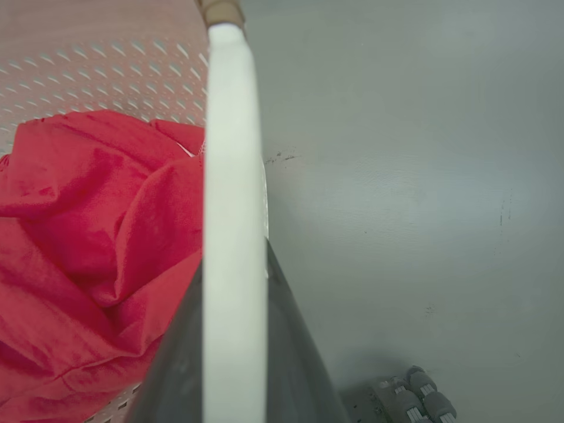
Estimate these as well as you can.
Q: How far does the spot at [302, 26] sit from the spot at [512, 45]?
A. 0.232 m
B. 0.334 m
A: A
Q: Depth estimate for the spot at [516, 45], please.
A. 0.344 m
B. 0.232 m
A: A
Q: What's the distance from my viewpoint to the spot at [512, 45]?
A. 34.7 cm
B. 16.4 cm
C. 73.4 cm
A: A
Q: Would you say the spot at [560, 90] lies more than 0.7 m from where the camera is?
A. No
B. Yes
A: A
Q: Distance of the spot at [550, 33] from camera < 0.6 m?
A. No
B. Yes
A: B
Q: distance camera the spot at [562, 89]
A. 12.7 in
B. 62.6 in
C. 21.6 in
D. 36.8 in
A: A
